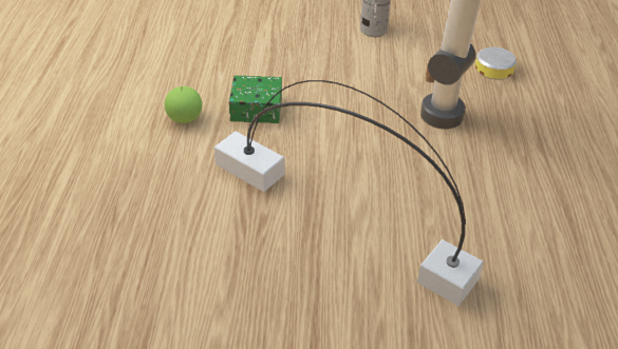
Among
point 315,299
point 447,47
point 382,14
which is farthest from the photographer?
point 382,14

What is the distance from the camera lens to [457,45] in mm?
1339

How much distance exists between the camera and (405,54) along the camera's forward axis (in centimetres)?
165.6

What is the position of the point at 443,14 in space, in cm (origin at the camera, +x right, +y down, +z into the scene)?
(33.4, -40.1, 179.1)

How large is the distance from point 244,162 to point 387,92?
0.408 metres

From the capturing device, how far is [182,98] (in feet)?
4.603

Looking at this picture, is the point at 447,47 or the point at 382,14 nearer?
the point at 447,47

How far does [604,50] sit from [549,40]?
123mm

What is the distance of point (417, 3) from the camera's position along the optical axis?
5.993 feet

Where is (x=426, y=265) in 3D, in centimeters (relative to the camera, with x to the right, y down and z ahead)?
(18.3, 14.2, 113.9)

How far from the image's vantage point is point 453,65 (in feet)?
4.442

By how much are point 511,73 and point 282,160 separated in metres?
0.599

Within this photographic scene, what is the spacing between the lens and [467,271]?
113.3cm

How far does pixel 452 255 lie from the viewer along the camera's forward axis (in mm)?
1155

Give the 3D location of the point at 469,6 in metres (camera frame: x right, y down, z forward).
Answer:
(0.286, -0.300, 1.282)

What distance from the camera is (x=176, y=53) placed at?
1.636 m

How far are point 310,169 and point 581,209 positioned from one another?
1.614 feet

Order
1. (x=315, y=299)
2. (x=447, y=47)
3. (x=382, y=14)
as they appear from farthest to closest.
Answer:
1. (x=382, y=14)
2. (x=447, y=47)
3. (x=315, y=299)

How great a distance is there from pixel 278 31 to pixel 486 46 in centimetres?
49.2

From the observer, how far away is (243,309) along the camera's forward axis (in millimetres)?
1123

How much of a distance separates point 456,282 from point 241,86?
1.993 ft
